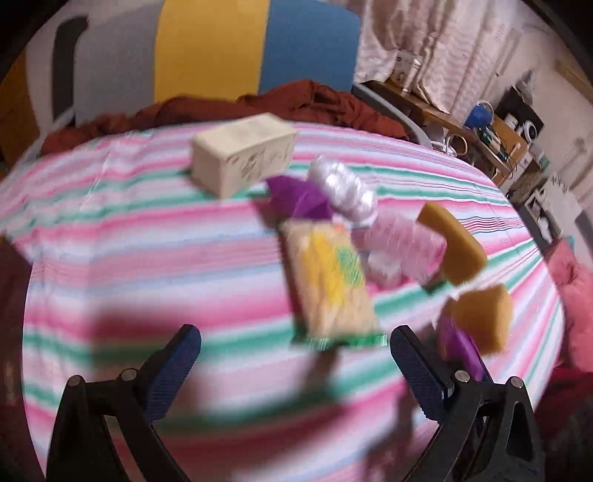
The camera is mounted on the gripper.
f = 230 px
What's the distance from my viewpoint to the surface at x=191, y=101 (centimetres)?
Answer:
About 27.3cm from the camera.
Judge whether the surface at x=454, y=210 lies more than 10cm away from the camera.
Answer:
Yes
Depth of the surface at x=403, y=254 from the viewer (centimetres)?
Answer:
About 16.4cm from the camera.
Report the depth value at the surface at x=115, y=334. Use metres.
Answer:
Roughly 0.113m from the viewpoint.
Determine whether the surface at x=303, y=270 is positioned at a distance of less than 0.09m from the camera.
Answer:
No
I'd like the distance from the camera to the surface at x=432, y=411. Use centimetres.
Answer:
Maybe 6.1cm.
